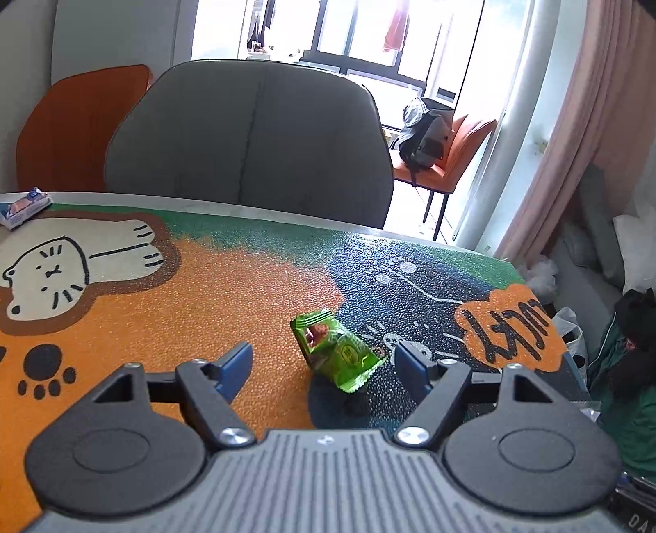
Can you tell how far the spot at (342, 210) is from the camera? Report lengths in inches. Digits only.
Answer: 17.7
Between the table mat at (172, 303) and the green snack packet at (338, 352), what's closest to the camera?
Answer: green snack packet
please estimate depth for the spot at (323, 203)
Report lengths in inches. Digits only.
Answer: 18.2
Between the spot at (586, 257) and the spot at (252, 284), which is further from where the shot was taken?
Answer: spot at (586, 257)
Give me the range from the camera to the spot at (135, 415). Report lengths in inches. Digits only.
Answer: 2.2
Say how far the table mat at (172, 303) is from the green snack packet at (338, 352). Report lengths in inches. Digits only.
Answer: 5.4
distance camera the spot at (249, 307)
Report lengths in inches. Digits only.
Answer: 8.6
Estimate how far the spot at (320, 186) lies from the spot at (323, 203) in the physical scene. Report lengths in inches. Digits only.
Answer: 1.1
